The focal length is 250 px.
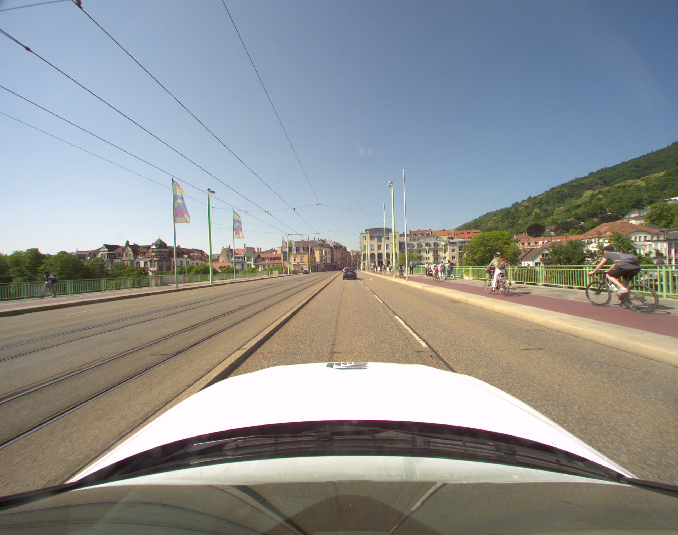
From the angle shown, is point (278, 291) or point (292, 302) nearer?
point (292, 302)

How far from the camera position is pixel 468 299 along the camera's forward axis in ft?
32.9

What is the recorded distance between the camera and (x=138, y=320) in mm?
7834

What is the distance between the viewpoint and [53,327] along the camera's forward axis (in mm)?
6977

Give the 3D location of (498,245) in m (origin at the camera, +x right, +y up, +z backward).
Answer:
(36.47, 4.75, -59.87)

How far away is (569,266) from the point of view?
11.4 metres

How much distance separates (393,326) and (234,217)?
33918 mm

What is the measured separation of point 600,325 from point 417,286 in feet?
39.0

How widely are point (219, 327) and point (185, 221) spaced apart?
68.4 feet

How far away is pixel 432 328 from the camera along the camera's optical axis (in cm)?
610

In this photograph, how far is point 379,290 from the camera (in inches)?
646

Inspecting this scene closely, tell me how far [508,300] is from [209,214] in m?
29.8

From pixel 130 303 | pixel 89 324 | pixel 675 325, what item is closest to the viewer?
pixel 675 325

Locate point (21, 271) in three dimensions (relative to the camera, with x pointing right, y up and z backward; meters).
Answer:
(-94.54, -1.46, -74.49)

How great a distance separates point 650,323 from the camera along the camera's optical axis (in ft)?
17.0

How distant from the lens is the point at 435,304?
32.6ft

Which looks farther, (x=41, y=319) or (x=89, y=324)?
(x=41, y=319)

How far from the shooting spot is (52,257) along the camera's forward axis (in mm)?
74746

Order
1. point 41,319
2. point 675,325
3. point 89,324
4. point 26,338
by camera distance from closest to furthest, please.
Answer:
point 675,325 → point 26,338 → point 89,324 → point 41,319

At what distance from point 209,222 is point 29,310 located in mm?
18437

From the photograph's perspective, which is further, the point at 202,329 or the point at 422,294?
the point at 422,294

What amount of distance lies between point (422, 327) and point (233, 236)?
33811 millimetres

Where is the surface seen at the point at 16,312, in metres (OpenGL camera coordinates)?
(-14.70, -2.08, -11.40)
